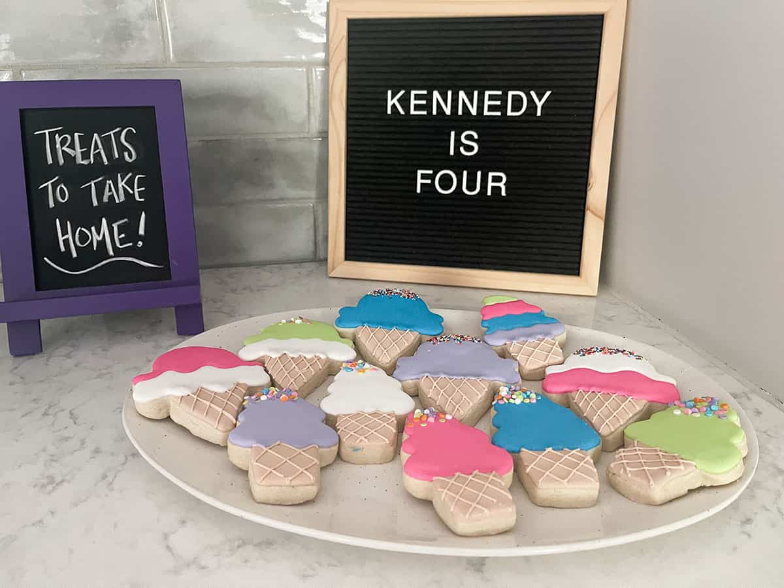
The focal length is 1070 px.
depth from camera for the pink frosted cookie @ 197,389
Use inches.
28.3 in.

Could you estimate how far the black felt letter board is from the camera in inches?
38.0 in.

How far is the cookie cone with crosshatch icing @ 679,451 away from the black felt letter board @ 483,137 in inches?
15.6 in.

quick q: the spot at 110,27 farther from cam than the lavender frosted cookie @ 456,375? Yes or no?
Yes.

Compute the depth of the cookie cone with crosshatch icing @ 679,451 in camera coordinates. Use inches.
26.0 in.

How far into the scene is the white oval serving platter, counting from the camera in inches?
25.0 in.

From the camera's point of view, is the spot at 265,83 more than 53 in away? Yes or no?
No.

